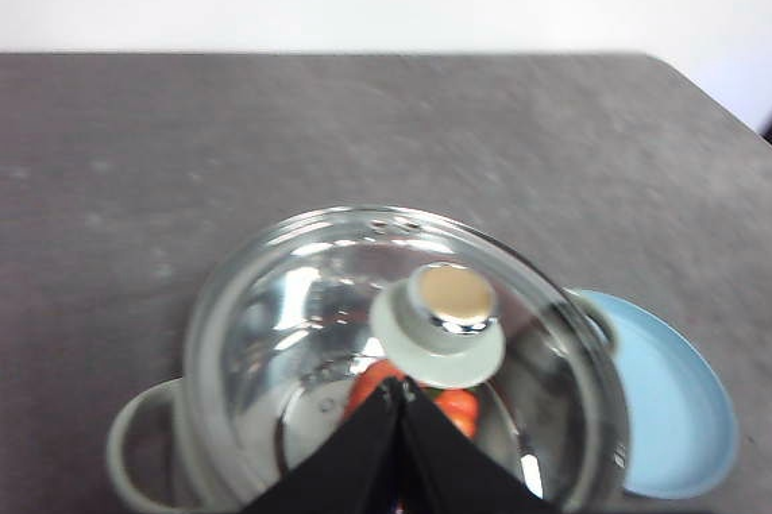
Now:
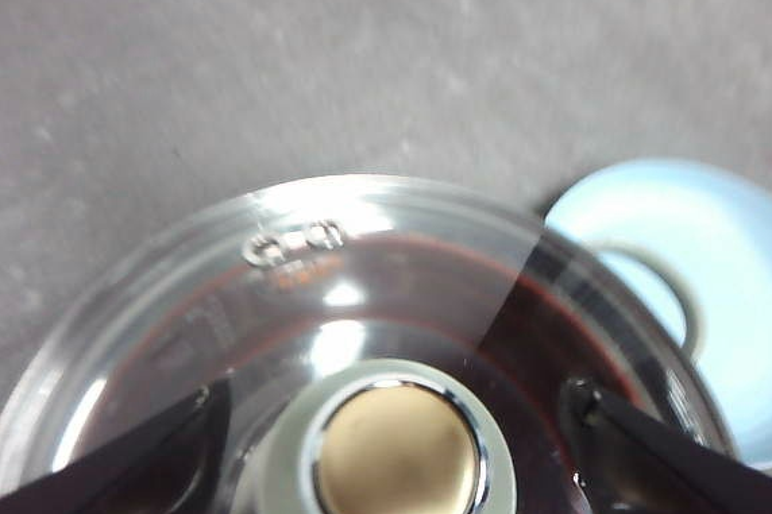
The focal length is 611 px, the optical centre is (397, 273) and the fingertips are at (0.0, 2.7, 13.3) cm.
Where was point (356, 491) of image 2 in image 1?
[440, 299]
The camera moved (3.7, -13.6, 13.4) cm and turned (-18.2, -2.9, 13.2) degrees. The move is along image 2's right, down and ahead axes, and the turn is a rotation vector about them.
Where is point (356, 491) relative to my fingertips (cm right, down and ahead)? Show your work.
In image 1: (440, 299)
Lens distortion: small
Corrected for the turn = (440, 299) rotated by (18.2, 2.9, -13.2) degrees = (456, 87)
Disparity in y = 87 − 491 = -404 px
Pixels from centre = 87 − 273 = -186 px
Depth = (focal length × move down − pixels from centre × move ahead) / disparity = (611 × (-13.6) − (-186) × 13.4) / (-404) = (-8309.6 − (-2492.4)) / (-404) = -5817.2 / (-404) = 14.4 cm
Right of the camera = (x − centre x) × depth / focal length = (356 − 397) × 14.4 / 611 = -1.0 cm
Down from the camera = (y − centre y) × depth / focal length = (491 − 273) × 14.4 / 611 = 5.1 cm
From the fingertips = (right, down, depth) − fingertips = (-1.0, 5.1, 14.4) − (0.0, 2.7, 13.3) = (-1.0, 2.4, 1.1) cm
If I closed now, would that point be between the fingertips? no
